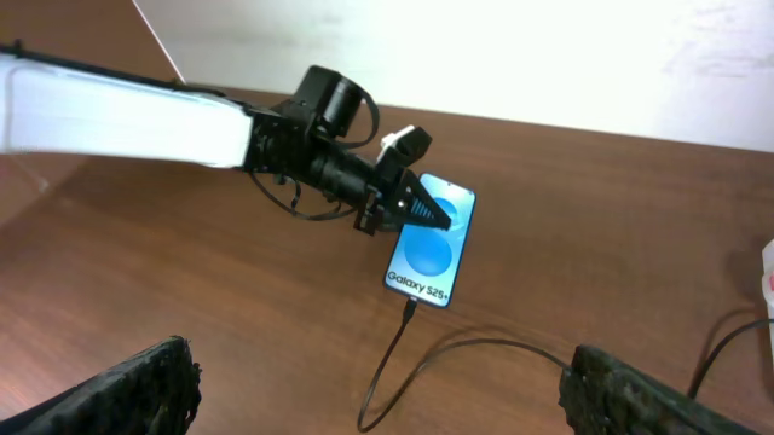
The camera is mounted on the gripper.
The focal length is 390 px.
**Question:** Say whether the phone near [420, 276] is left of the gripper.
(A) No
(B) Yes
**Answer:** (A) No

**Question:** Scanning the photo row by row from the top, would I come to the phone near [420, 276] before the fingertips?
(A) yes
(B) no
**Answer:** (A) yes

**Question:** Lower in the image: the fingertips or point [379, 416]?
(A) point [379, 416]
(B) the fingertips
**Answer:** (A) point [379, 416]

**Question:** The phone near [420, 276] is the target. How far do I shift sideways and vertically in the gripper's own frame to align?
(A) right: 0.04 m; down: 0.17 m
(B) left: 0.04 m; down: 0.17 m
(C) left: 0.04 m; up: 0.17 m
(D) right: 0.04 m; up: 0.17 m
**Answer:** (A) right: 0.04 m; down: 0.17 m

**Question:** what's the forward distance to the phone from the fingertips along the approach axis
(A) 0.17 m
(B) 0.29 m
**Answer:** (B) 0.29 m

